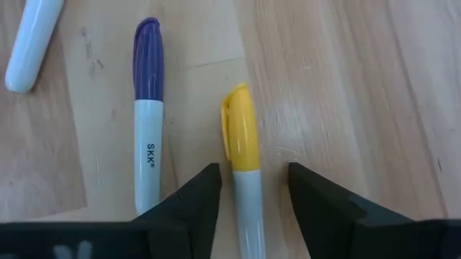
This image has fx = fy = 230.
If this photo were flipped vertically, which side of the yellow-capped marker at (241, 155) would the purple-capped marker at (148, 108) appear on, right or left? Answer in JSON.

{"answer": "left"}

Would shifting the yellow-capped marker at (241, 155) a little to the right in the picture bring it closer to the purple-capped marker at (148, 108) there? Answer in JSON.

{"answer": "no"}

